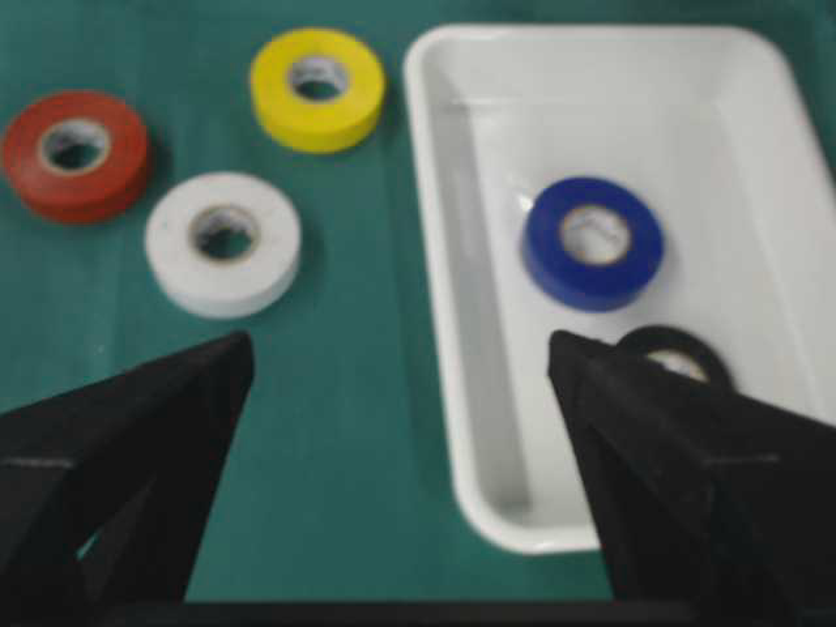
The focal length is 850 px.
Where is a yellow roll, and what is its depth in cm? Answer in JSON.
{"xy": [303, 58], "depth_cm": 47.7}
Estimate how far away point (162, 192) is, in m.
0.450
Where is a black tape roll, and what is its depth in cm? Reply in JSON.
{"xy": [683, 353], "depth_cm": 41.8}
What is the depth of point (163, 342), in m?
0.413
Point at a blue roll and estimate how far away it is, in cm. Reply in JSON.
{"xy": [596, 284], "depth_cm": 43.0}
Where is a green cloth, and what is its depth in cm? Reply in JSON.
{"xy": [335, 508], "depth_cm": 38.4}
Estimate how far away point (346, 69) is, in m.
0.476
